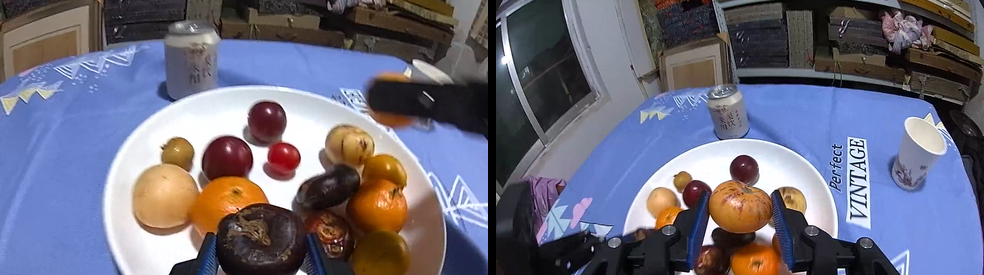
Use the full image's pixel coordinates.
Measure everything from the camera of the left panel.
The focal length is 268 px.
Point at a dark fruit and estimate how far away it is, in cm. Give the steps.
Position in the image: (262, 245)
Edges: (216, 246), (307, 246)
Apparent size = 307 - 216 = 91 px
Physical size ≈ 3.8 cm
Depth = focal length × physical size / apparent size = 268 × 3.8 / 91 = 11.2 cm
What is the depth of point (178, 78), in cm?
28.3
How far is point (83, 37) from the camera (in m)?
0.857
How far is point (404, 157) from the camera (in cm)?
22.9
